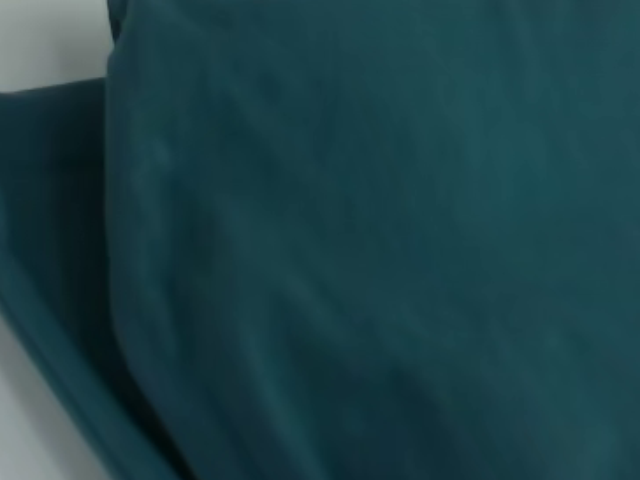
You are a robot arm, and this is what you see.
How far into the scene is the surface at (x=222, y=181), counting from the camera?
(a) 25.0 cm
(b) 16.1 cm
(a) 25.0 cm
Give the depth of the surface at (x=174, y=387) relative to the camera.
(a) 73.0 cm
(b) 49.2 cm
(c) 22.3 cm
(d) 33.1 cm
(c) 22.3 cm
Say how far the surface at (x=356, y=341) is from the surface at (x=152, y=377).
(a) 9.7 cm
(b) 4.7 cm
(b) 4.7 cm
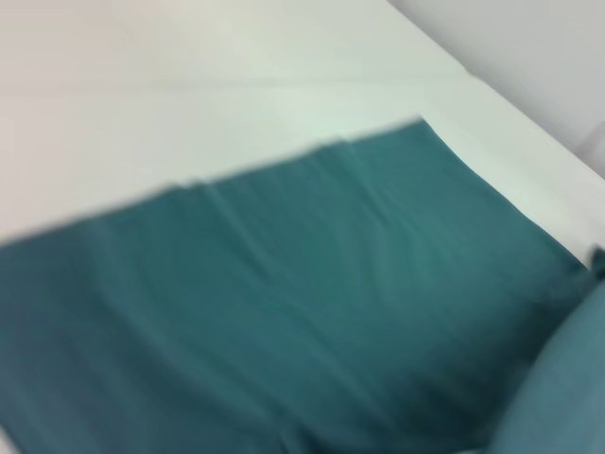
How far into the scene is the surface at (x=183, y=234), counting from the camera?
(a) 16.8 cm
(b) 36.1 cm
(b) 36.1 cm
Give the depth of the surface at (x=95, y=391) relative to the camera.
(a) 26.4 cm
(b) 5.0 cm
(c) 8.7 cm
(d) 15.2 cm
(a) 26.4 cm
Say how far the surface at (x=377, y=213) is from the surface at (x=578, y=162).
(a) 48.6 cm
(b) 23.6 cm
(a) 48.6 cm
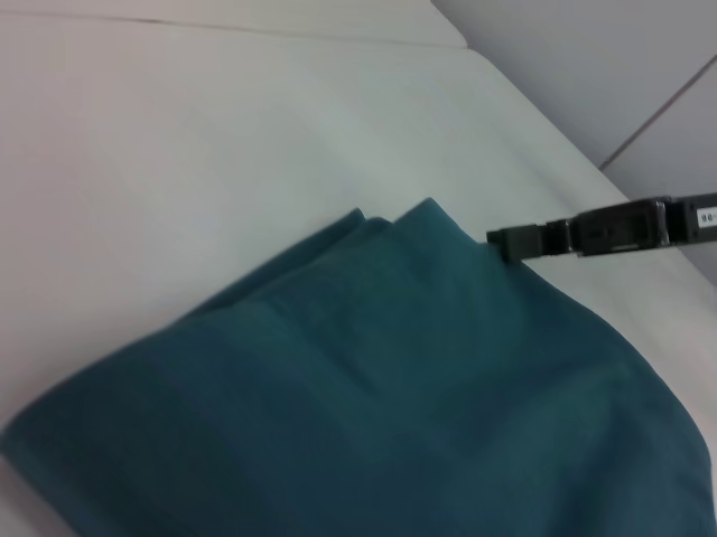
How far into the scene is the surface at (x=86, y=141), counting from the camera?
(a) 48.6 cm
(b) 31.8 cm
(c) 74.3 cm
(b) 31.8 cm
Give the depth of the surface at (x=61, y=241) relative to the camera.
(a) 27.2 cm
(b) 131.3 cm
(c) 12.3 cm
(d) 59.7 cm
(a) 27.2 cm
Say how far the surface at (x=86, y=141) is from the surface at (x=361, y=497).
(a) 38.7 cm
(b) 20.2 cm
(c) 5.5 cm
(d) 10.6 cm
(b) 20.2 cm
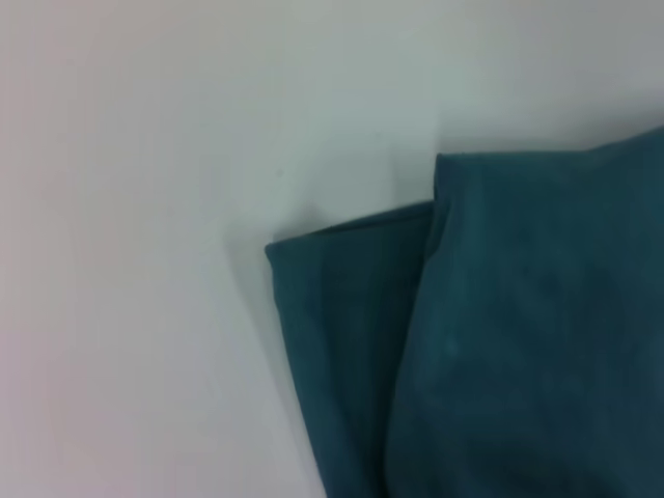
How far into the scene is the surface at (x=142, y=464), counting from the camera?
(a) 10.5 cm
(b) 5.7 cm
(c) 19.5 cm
(c) 19.5 cm
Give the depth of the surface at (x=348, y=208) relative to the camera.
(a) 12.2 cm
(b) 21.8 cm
(b) 21.8 cm
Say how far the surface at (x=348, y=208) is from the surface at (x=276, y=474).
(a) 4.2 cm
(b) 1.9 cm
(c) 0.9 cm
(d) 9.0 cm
(d) 9.0 cm
